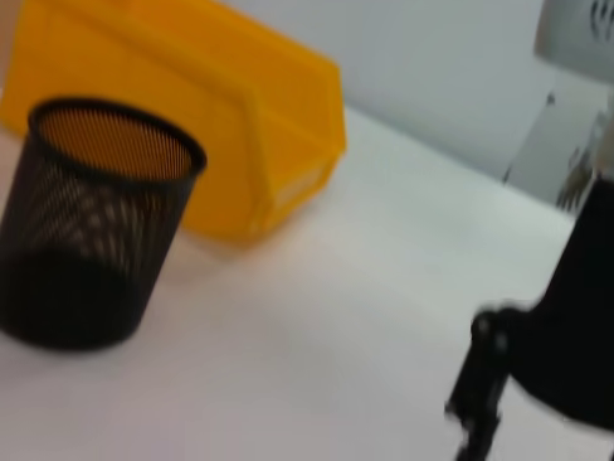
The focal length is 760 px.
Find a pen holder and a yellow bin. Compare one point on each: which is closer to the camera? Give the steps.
Pen holder: pixel (88, 223), depth ≈ 34.7 cm
Yellow bin: pixel (190, 96), depth ≈ 47.8 cm
Depths: 34.7 < 47.8
Closer to the camera: pen holder
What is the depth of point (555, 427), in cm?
49.1
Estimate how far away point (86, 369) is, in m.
0.369
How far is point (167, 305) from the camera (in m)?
0.436
